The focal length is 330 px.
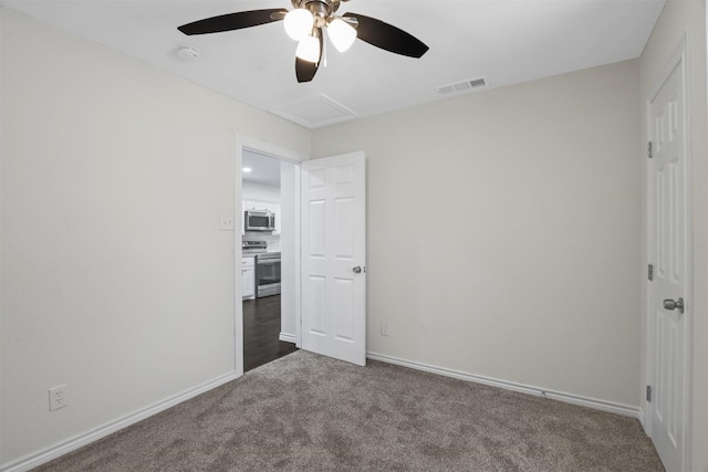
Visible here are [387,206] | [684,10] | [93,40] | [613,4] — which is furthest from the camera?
[387,206]

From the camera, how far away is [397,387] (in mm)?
2754

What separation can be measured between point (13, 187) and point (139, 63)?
113 cm

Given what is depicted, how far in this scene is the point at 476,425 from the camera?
220 cm

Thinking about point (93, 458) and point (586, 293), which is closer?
point (93, 458)

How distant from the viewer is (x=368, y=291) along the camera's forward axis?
342cm

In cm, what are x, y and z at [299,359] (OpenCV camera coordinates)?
(-55, 125, 336)

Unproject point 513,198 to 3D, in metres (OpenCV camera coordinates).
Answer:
(1.29, -0.30, 2.68)

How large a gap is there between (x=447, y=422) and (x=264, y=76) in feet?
9.25

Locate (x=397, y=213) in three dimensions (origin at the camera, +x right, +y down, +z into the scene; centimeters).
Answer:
(43, -22, 325)

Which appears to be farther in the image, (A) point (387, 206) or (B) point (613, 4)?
(A) point (387, 206)

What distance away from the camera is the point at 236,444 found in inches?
78.5

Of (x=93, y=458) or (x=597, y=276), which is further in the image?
(x=597, y=276)

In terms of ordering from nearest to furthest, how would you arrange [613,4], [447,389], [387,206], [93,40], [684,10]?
[684,10], [613,4], [93,40], [447,389], [387,206]

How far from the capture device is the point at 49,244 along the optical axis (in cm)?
190

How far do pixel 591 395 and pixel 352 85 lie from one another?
296 centimetres

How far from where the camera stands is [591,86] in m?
2.40

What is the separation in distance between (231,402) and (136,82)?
2403 mm

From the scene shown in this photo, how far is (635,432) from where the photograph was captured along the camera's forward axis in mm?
2094

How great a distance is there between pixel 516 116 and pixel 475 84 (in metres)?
0.42

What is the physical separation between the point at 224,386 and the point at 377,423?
138 centimetres

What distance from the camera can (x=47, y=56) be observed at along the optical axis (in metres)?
1.89

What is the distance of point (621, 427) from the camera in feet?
7.07
